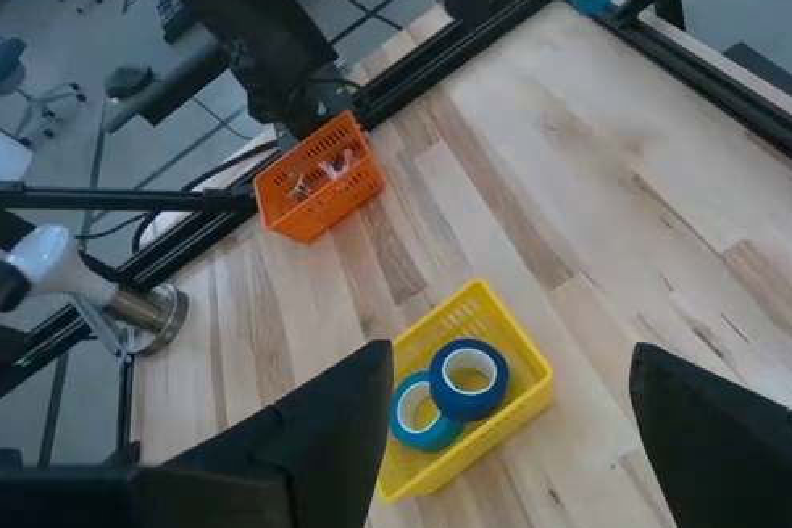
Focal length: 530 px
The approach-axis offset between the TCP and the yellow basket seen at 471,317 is 12.1 in.
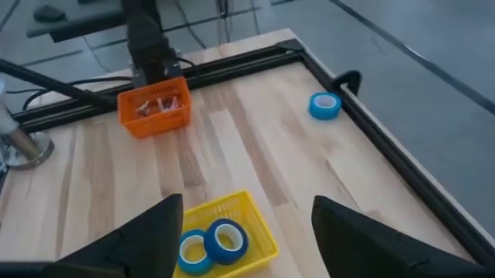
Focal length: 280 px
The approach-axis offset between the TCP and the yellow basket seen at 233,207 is 11.5 in.
